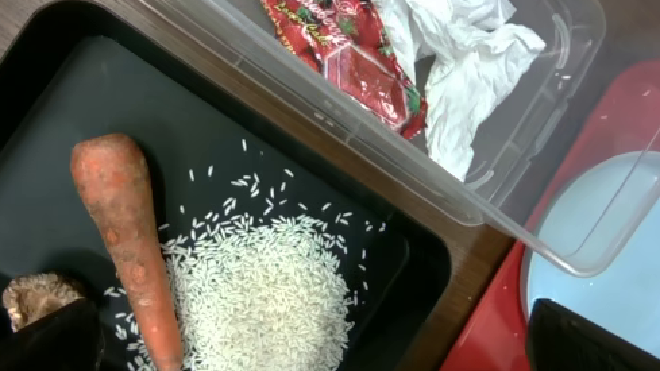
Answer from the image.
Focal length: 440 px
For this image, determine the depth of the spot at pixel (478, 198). 20.8 centimetres
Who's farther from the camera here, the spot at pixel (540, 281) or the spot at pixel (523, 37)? the spot at pixel (540, 281)
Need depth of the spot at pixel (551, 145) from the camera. 31.8 centimetres
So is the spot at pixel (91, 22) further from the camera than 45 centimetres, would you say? no
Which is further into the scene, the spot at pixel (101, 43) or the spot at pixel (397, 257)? the spot at pixel (397, 257)
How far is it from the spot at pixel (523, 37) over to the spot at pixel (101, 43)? 24.6 centimetres
